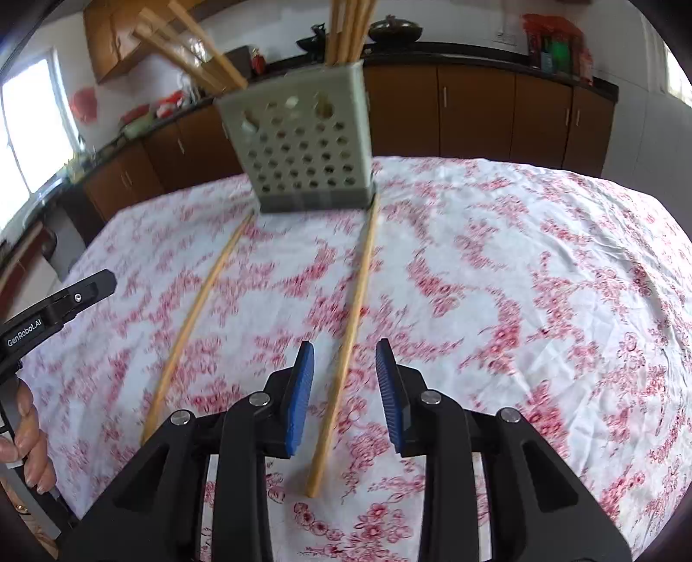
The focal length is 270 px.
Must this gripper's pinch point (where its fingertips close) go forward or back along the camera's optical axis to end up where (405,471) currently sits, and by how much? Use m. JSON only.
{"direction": "back", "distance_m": 0.023}

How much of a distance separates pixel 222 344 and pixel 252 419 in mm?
124

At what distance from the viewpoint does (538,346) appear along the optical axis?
134 millimetres

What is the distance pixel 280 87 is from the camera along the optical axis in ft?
0.561

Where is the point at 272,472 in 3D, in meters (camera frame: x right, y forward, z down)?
(-0.039, 0.113, 0.103)

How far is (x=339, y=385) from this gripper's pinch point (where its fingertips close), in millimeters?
28

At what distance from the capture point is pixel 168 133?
1.241 metres

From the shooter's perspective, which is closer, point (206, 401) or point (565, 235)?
point (206, 401)

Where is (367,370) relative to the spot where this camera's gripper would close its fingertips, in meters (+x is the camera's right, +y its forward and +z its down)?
(0.012, 0.019, 0.015)

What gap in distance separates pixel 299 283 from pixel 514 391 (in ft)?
0.550

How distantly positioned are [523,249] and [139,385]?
0.342 meters

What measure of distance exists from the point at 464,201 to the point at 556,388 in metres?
0.200

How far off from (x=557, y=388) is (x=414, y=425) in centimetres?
11.5

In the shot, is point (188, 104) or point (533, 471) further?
point (188, 104)

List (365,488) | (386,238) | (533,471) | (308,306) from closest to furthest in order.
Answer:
(533,471)
(365,488)
(308,306)
(386,238)

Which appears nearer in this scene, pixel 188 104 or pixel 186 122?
pixel 186 122

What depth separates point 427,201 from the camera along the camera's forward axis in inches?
10.04

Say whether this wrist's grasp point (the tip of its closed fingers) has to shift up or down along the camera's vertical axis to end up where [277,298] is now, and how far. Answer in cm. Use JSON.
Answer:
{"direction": "up", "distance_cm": 2.3}

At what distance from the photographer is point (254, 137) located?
212 millimetres

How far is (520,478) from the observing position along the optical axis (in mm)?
40

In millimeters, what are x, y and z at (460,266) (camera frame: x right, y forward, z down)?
(88, 191, -11)

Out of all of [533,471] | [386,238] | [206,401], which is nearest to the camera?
[533,471]

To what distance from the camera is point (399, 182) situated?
11.31 inches

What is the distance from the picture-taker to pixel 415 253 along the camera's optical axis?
20.8 centimetres

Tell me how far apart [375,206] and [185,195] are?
344mm

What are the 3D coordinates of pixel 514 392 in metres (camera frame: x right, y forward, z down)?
(0.096, 0.121, 0.064)

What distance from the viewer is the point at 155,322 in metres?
0.199
